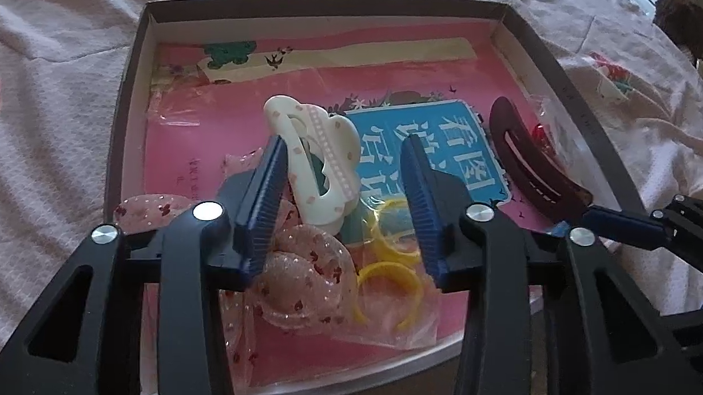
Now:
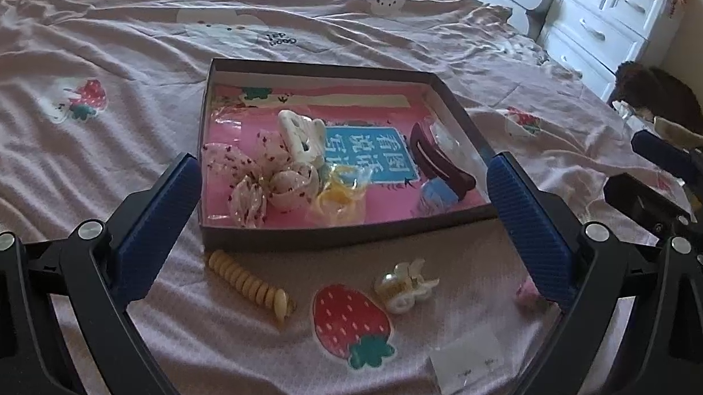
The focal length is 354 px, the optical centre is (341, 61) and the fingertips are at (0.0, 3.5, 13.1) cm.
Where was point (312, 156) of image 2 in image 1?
[335, 208]
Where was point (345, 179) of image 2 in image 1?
[398, 231]
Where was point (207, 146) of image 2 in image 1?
[125, 206]
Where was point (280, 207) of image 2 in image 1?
[283, 324]
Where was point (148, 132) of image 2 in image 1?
[47, 160]
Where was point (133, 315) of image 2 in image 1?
out of view
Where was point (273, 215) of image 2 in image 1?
[270, 343]
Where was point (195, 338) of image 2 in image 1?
out of view
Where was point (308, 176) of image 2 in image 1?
[331, 270]
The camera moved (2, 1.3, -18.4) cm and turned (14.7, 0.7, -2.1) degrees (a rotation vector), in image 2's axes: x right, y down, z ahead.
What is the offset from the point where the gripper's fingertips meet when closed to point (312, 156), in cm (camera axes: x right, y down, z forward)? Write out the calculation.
Same point in image 1: (335, 208)
Lens distortion: small
Without the rotation = (335, 208) rotated by (-14.7, -0.7, 2.1) degrees = (321, 330)
Shift in y = 330 - 156 = 174 px
Pixels from centre = 330 - 61 = 269 px
Depth = (focal length * move down - pixels from centre * move ahead) / shift = (354 * 1.3 - 269 * (-18.4)) / 174 = (460.2 - (-4949.6)) / 174 = 5409.8 / 174 = 31.1 cm
Right of the camera: about -2.7 cm
Down from the camera: about 8.6 cm
Offset = (right, down, depth) - fingertips = (-2.7, 8.6, 31.1) - (0.0, 3.5, 13.1) = (-2.7, 5.1, 18.0) cm
Would closing now pinch that exact spot? no
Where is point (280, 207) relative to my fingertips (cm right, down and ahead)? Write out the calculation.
Same point in image 1: (283, 324)
Lens distortion: too large to triangulate
Estimated depth: about 26.4 cm
Right of the camera: about -4.9 cm
Down from the camera: about 11.7 cm
Offset = (right, down, depth) - fingertips = (-4.9, 11.7, 26.4) - (0.0, 3.5, 13.1) = (-4.9, 8.2, 13.3) cm
Would closing now pinch that exact spot? no
